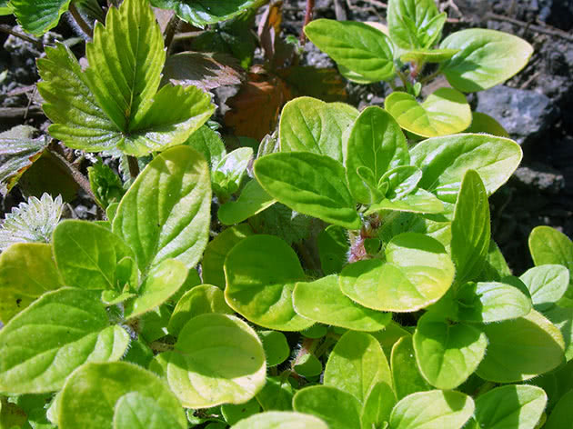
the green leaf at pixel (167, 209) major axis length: 25 mm.
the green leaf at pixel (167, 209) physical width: 17 mm.
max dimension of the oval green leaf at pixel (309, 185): 24 mm.
